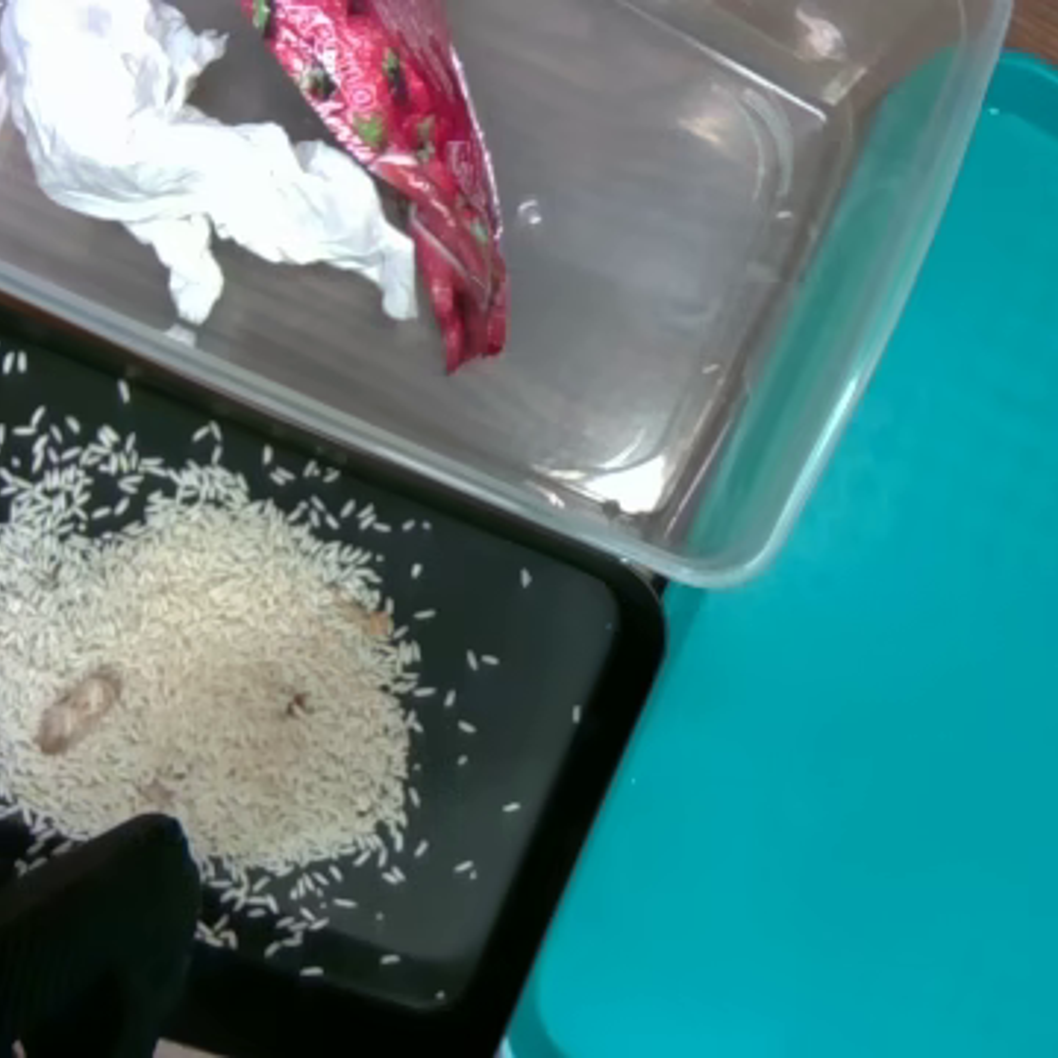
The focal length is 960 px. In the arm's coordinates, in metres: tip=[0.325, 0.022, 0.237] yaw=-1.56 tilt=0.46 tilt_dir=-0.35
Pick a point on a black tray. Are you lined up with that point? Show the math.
Black tray: at (568, 648)
Going straight down, the gripper lands at: (536, 606)
Offset right in the image ≈ 0.011 m
Offset up in the image ≈ -0.014 m
Image right, in the arm's axes = (cos(yaw), sin(yaw)) = (cos(-1.56), sin(-1.56)) = (0.011, -1.000)
Image up, in the arm's axes = (-sin(yaw), cos(yaw)) = (1.000, 0.011)
Move = offset right × image right + offset up × image up = 0.011 × (0.011, -1.000) + (-0.014) × (1.000, 0.011) = (-0.014, -0.011) m
Goal = tip + move = (0.325, 0.022) + (-0.014, -0.011) = (0.311, 0.011) m
Distance to move = √((-0.014)² + (-0.011)²) = 0.018 m
Lined up (within 0.02 m)? 0.018 < 0.02, so yes
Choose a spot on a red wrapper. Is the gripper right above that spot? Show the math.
Red wrapper: at (415, 148)
Going straight down, the gripper lands at: (536, 606)
Offset right in the image ≈ -0.038 m
Offset up in the image ≈ 0.141 m
Image right, in the arm's axes = (cos(yaw), sin(yaw)) = (cos(-1.56), sin(-1.56)) = (0.011, -1.000)
Image up, in the arm's axes = (-sin(yaw), cos(yaw)) = (1.000, 0.011)
Move = offset right × image right + offset up × image up = -0.038 × (0.011, -1.000) + 0.141 × (1.000, 0.011) = (0.141, 0.040) m
Goal = tip + move = (0.325, 0.022) + (0.141, 0.040) = (0.466, 0.062) m
Distance to move = √(0.141² + 0.040²) = 0.147 m
Lined up (within 0.02 m)? 0.147 ≥ 0.02, so no
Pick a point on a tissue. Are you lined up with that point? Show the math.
Tissue: at (186, 163)
Going straight down, the gripper lands at: (536, 606)
Offset right in the image ≈ -0.103 m
Offset up in the image ≈ 0.133 m
Image right, in the arm's axes = (cos(yaw), sin(yaw)) = (cos(-1.56), sin(-1.56)) = (0.011, -1.000)
Image up, in the arm's axes = (-sin(yaw), cos(yaw)) = (1.000, 0.011)
Move = offset right × image right + offset up × image up = -0.103 × (0.011, -1.000) + 0.133 × (1.000, 0.011) = (0.132, 0.104) m
Goal = tip + move = (0.325, 0.022) + (0.132, 0.104) = (0.457, 0.126) m
Distance to move = √(0.132² + 0.104²) = 0.168 m
Lined up (within 0.02 m)? 0.168 ≥ 0.02, so no
